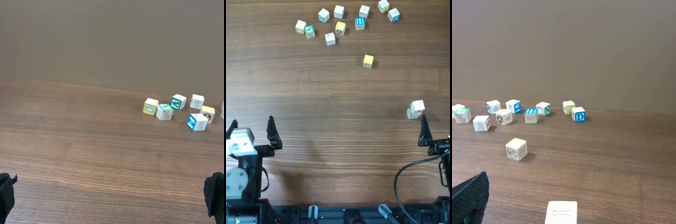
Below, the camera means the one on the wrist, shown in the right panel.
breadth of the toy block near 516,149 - 4 cm
